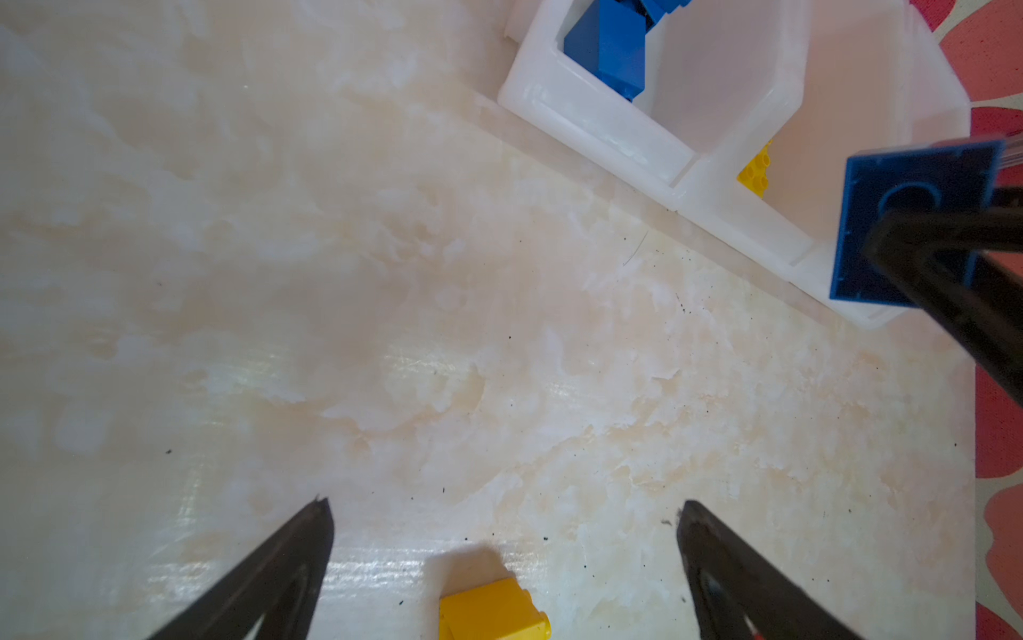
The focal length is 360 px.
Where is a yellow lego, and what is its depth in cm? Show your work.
Position in the image: (492, 612)
Endpoints: (439, 609), (536, 609)
Size in the image = 536 − 439 = 97 px
True size ≈ 4.3 cm
Depth = focal length × true size ÷ size in the image = 360 × 4.3 ÷ 97 = 16.0 cm
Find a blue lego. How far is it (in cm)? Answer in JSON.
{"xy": [605, 41], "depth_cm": 18.1}
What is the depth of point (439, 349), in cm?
17.2
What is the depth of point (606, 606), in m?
0.207
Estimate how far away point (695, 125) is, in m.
0.198
